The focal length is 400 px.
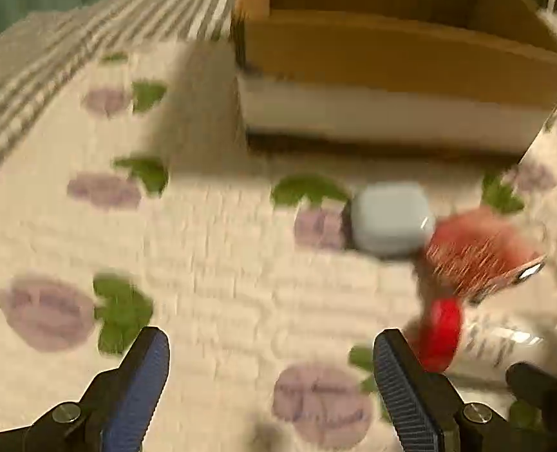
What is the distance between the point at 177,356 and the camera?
0.173 m

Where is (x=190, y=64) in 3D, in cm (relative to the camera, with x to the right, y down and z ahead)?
(-7.7, -14.4, 32.5)

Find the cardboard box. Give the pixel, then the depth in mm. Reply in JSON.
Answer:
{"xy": [400, 64], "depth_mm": 203}

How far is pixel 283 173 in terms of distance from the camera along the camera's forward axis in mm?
263

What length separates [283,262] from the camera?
21.8 cm

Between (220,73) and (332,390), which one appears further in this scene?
(220,73)

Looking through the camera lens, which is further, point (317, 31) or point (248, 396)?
point (317, 31)

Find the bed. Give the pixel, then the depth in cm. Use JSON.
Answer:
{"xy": [219, 257], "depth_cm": 21.5}

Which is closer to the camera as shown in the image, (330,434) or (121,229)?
(330,434)

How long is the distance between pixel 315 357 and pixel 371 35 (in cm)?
16.7

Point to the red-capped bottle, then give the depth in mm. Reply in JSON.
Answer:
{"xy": [478, 341], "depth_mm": 170}

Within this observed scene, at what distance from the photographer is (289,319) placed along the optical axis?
0.195m

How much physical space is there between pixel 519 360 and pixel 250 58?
8.48 inches

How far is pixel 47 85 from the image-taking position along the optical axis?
286 mm

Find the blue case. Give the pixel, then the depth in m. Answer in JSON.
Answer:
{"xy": [391, 220], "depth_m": 0.222}

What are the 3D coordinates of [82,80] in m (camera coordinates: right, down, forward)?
(-0.174, -0.131, 0.306)

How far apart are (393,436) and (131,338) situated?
0.128 meters

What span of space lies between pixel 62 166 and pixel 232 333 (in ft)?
0.537

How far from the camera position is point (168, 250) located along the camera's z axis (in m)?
0.212

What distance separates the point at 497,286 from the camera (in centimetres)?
19.9

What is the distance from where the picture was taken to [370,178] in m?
0.264
